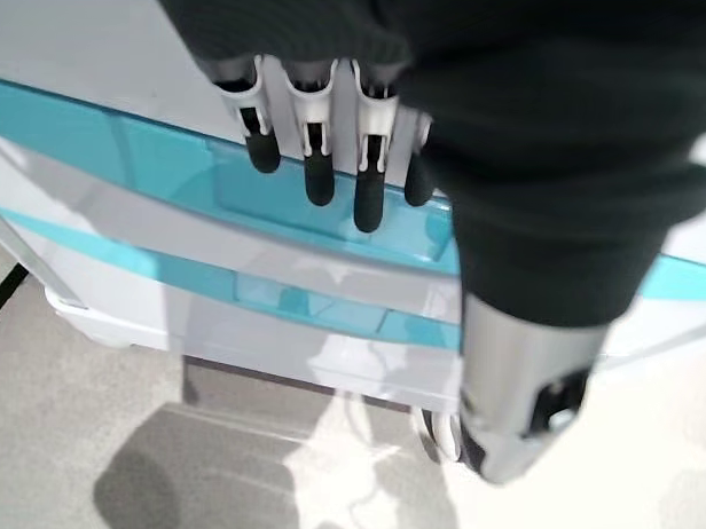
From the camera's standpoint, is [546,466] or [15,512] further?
[546,466]

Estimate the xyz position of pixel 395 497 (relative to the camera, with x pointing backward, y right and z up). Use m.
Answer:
(-0.484, 0.062, -0.336)

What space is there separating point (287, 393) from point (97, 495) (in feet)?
0.864

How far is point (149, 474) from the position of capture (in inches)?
17.39

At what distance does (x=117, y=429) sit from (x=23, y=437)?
0.112 meters

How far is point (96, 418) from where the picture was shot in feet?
1.529

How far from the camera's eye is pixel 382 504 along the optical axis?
1.562ft

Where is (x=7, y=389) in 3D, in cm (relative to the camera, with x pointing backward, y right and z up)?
(-46.7, -48.1, -17.5)

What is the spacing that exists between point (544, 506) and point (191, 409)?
21.78 inches

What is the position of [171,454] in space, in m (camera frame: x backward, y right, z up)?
(-0.460, -0.250, -0.261)

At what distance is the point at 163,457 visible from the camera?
0.456 m

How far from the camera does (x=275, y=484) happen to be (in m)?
0.464

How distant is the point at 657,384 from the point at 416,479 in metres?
0.553

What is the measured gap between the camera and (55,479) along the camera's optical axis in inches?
16.45

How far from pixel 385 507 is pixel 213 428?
0.887 ft

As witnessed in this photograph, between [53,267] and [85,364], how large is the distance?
0.312 meters

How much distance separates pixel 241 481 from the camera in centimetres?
45.8

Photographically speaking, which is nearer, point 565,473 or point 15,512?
point 15,512

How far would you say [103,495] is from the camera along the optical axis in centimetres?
41.8

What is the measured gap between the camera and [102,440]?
45.2 centimetres
